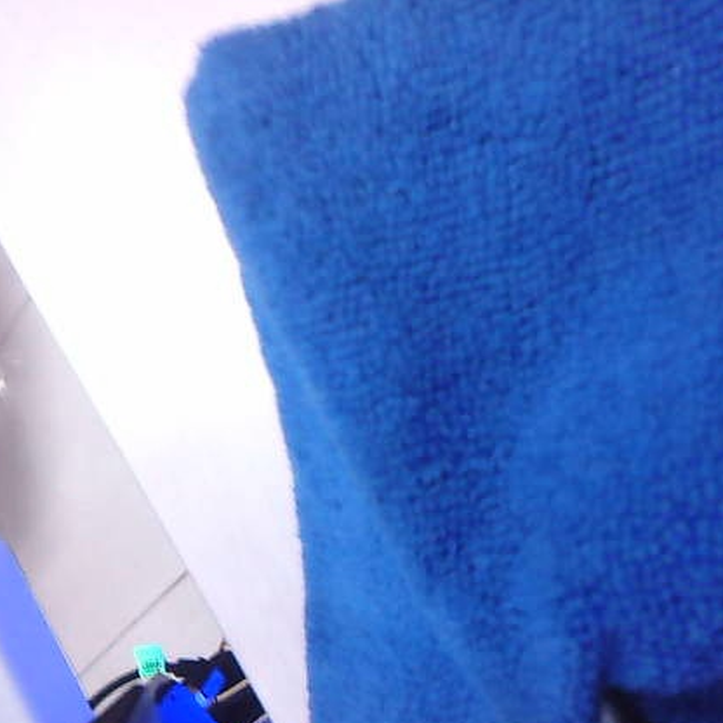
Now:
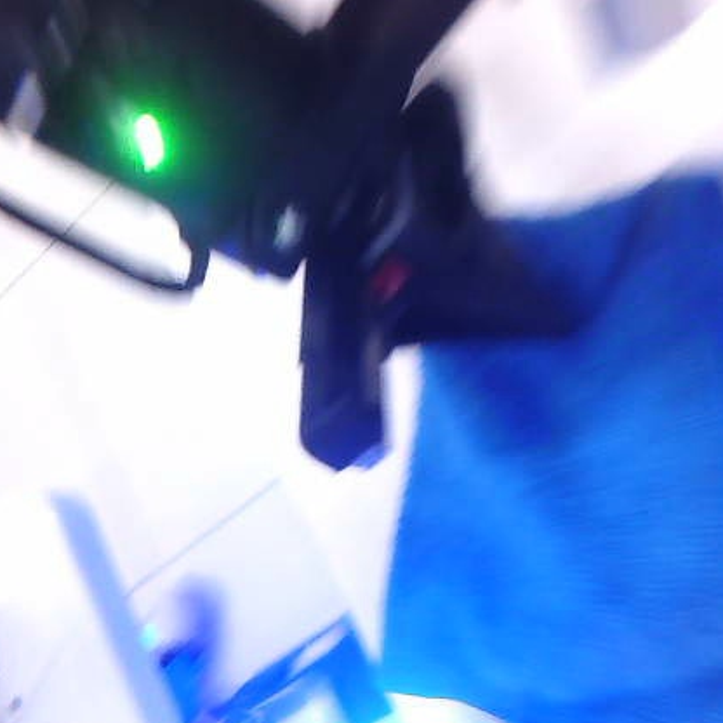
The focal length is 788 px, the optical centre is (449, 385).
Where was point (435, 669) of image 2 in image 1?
out of view
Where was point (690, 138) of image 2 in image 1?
out of view
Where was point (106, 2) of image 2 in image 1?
out of view
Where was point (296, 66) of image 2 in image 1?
out of view
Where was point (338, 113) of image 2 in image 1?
out of view
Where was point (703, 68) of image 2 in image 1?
out of view
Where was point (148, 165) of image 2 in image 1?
out of view
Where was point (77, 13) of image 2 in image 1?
out of view
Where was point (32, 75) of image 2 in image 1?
out of view
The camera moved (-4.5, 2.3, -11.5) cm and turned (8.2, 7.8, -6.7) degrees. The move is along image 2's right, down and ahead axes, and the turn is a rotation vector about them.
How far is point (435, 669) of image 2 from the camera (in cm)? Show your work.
Same point in image 1: out of view, so can't triangulate
Depth ≈ 27.6 cm
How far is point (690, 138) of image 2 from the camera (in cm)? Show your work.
Same point in image 1: out of view, so can't triangulate
Depth ≈ 25.4 cm
